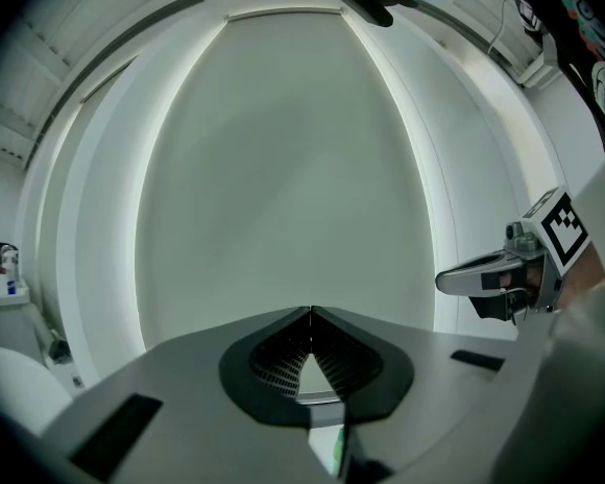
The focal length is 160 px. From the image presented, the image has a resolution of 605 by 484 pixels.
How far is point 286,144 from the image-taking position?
351mm

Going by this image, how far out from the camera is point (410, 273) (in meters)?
0.33

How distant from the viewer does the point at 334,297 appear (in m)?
0.33

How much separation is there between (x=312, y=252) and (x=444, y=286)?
0.802 feet

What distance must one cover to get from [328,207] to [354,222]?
6.8 cm

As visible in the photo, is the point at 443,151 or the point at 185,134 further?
the point at 185,134

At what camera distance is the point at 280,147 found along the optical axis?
351 mm

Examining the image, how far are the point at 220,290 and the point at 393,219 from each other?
1.434ft

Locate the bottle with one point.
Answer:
[338, 452]

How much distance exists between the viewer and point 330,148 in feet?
1.14

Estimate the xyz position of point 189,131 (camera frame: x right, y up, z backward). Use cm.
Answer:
(-35.7, 33.3, -36.5)

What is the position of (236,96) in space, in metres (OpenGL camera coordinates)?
(-0.220, 0.460, -0.368)

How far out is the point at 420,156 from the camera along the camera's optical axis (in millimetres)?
333

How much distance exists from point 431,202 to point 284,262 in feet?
1.32

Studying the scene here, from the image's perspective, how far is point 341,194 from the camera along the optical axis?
1.115 feet

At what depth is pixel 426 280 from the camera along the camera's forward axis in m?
0.33

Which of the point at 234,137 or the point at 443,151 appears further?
the point at 234,137

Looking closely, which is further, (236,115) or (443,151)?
(236,115)
